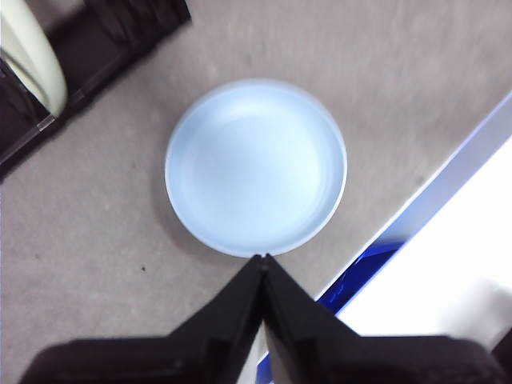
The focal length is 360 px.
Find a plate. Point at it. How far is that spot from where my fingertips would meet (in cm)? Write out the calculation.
Where the fingertips would meet: at (264, 279), depth: about 12.3 cm
Plate: at (257, 155), depth: about 42.1 cm
Ahead = object depth - fingertip depth = 42.1 - 12.3 = 29.8 cm
Right of the fingertips: about -0.6 cm
Down from the fingertips: about -7.3 cm
Distance = sqrt(ahead^2 + right^2 + down^2) = sqrt(29.8^2 + (-0.6)^2 + (-7.3)^2) = 30.7 cm
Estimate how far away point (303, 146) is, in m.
0.420
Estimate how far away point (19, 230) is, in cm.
42.0
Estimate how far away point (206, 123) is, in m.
0.432
